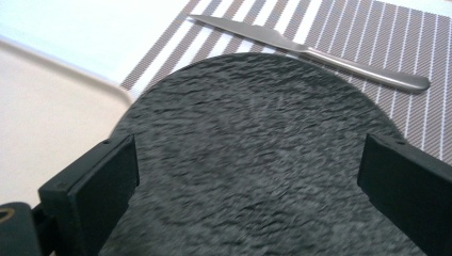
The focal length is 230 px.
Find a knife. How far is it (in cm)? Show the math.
Pixel: (412, 82)
Opposite edges: (192, 15), (427, 88)
Apparent size = sqrt((427 - 192)**2 + (88 - 15)**2) = 246 px
True size ~ 23.0 cm
Distance from the camera = focal length * true size / apparent size = 230 * 23.0 / 246 = 21.5 cm
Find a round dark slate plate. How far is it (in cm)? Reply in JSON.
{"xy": [252, 125], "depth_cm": 17.2}
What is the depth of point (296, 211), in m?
0.15
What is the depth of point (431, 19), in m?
0.24
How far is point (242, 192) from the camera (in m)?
0.15
